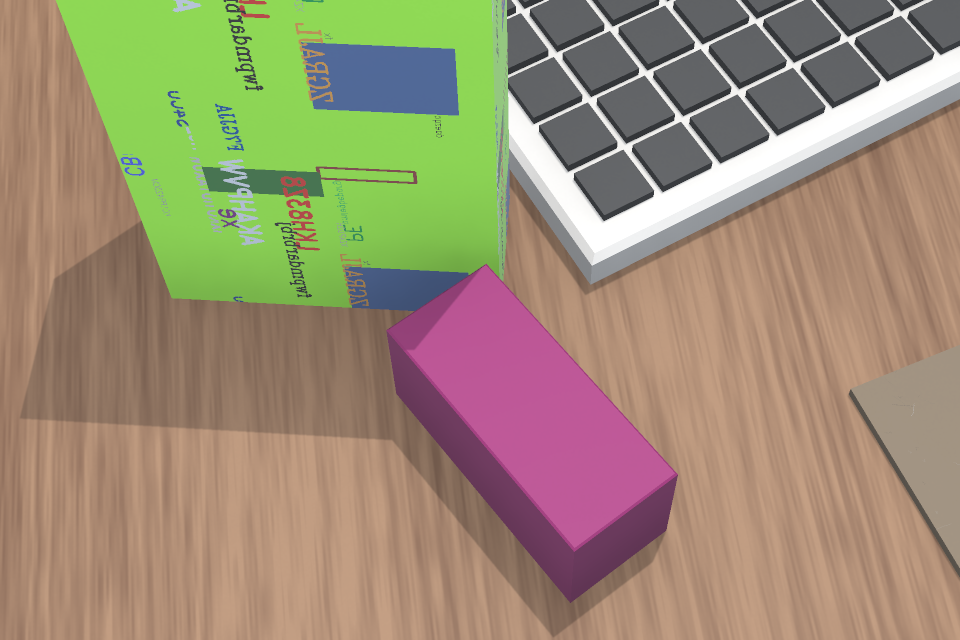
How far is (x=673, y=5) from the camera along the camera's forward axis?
46.1 cm

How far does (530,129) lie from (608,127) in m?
0.022

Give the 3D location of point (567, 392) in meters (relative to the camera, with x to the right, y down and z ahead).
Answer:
(0.021, 0.017, 0.376)

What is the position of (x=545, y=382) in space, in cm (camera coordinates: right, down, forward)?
(1.6, 1.5, 37.7)

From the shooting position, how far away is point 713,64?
1.481 feet

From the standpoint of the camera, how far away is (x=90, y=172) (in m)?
0.455

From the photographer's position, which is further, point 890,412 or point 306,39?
point 890,412

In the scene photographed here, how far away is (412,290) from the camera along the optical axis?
41.9 cm

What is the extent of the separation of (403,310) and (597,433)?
0.082 metres

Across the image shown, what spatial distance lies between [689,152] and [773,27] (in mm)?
52

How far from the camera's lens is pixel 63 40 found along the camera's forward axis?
480 millimetres

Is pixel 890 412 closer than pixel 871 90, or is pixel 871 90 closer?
pixel 890 412

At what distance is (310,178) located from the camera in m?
0.376

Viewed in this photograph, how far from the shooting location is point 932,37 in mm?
451

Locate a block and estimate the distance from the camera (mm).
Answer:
[531, 431], 371 mm

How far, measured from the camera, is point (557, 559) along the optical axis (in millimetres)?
373

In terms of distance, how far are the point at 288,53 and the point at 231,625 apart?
0.144m
